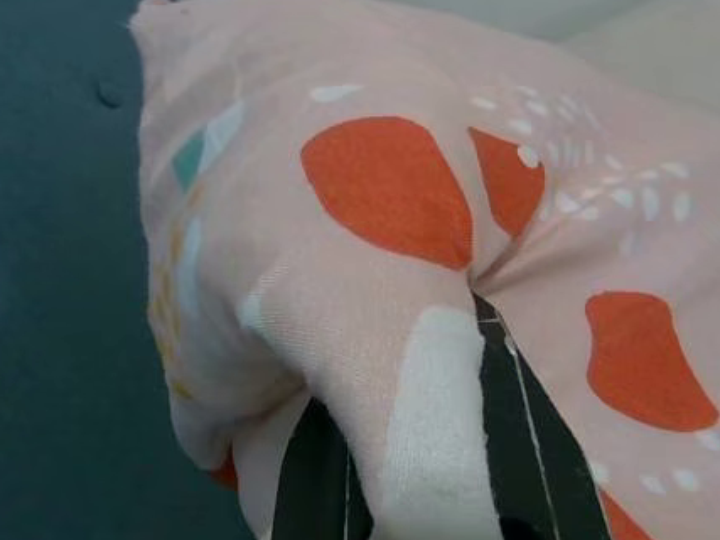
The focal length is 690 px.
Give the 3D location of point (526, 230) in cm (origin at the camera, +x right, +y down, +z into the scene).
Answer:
(3.3, -0.8, 13.3)

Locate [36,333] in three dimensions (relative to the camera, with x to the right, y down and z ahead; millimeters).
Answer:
(-185, 36, 396)

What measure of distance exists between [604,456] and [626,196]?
0.229 ft

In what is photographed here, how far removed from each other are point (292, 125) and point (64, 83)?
44.2 cm

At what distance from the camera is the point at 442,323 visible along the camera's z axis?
75 millimetres

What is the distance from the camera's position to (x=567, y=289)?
134 millimetres

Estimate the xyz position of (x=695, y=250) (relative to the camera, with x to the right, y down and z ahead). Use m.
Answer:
(0.084, -0.005, 0.169)

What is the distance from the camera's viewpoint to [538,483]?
6.8 cm

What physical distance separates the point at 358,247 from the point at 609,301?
7.5cm

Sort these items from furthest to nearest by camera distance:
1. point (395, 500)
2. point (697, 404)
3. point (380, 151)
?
point (697, 404), point (380, 151), point (395, 500)

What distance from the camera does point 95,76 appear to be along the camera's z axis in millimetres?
520

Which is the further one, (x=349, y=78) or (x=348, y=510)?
(x=349, y=78)

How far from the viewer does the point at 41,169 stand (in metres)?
0.439

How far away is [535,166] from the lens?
127mm

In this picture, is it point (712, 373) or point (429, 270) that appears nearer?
point (429, 270)

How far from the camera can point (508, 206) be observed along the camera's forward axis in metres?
0.120

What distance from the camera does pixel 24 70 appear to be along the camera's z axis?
45.4 centimetres

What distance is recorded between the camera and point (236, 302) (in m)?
0.084

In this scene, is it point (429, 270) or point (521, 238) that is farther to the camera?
point (521, 238)

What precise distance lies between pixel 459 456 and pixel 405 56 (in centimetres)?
8.2

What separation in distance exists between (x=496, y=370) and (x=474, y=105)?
7.6cm

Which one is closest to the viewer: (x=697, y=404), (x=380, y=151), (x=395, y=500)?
(x=395, y=500)
